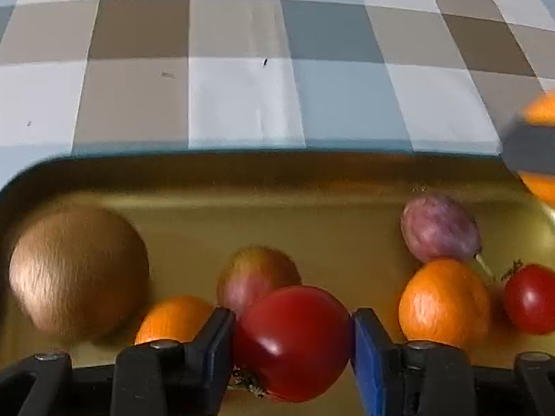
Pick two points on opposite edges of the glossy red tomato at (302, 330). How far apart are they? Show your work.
Physical size ≈ 3.1 cm
Endpoints: (258, 381), (333, 297)
Size in pixels = √((333 − 258)² + (381 − 297)²) = 113 px
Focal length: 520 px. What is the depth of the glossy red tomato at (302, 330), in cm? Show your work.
Depth = focal length × physical size ÷ size in pixels = 520 × 3.1 ÷ 113 = 14.3 cm
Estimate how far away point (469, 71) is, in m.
0.345
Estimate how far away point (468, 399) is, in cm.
7.9
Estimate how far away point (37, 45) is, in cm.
29.3
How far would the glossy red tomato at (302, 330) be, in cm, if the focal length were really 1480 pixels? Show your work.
Depth = focal length × physical size ÷ size in pixels = 1480 × 3.1 ÷ 113 = 40.6 cm
